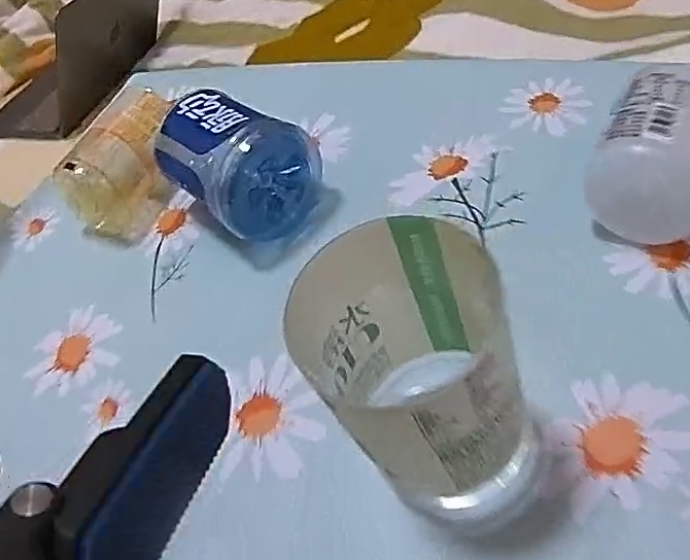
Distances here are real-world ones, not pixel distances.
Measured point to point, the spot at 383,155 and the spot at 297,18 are 64.1 centimeters apart.
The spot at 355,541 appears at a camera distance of 24.0 centimeters.
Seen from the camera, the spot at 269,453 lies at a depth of 27.7 centimeters.
